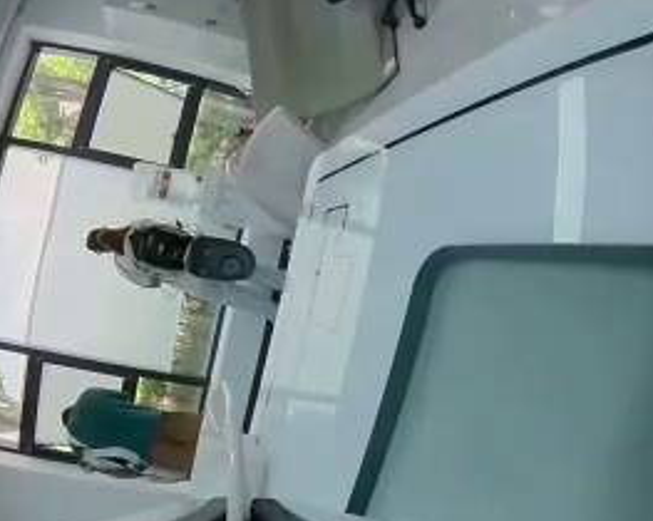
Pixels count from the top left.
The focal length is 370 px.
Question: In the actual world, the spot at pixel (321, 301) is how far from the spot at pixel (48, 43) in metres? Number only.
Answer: 3.64

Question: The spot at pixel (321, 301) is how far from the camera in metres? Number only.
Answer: 0.51

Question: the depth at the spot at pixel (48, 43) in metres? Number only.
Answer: 2.53

